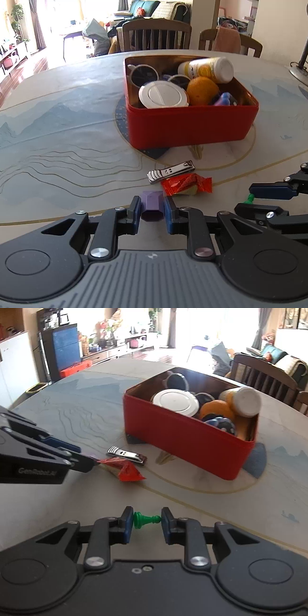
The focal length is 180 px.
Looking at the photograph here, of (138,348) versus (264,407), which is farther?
(138,348)

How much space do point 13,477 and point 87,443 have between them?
16.5 cm

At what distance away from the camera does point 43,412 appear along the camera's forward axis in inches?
12.00

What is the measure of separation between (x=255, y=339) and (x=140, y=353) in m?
2.89

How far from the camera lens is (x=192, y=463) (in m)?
0.23

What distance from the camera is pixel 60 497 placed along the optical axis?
0.593ft

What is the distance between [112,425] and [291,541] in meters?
0.31

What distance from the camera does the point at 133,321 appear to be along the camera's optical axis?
280.1 centimetres

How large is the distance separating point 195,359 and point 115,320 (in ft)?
5.58

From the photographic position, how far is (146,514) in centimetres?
17.5

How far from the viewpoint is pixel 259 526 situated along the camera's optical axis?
167 mm

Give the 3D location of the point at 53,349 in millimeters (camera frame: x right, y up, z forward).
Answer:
(-1169, 1360, 1515)

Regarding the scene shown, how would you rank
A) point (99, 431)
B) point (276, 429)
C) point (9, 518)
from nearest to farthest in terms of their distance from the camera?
point (9, 518), point (99, 431), point (276, 429)

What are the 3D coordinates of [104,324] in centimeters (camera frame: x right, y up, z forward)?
(-84.0, 243.2, 229.4)

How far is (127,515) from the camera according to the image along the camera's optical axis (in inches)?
4.28

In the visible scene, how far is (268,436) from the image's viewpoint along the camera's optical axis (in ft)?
0.94

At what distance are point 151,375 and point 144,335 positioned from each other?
3732 mm

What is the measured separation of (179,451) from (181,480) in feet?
0.13

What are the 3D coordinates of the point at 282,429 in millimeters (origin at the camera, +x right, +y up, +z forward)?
(287, 75, 311)

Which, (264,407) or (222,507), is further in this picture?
(264,407)

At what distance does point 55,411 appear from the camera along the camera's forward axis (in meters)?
0.31

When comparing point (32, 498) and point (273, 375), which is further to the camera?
point (273, 375)

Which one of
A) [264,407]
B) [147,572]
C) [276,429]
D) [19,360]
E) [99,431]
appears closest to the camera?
[147,572]
